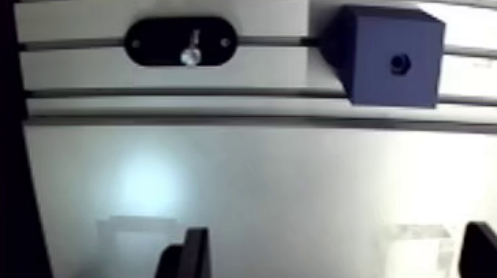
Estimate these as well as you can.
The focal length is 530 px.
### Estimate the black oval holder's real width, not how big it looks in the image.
0.045 m

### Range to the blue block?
0.410 m

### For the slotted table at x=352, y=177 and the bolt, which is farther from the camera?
the slotted table

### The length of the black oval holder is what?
0.105 m

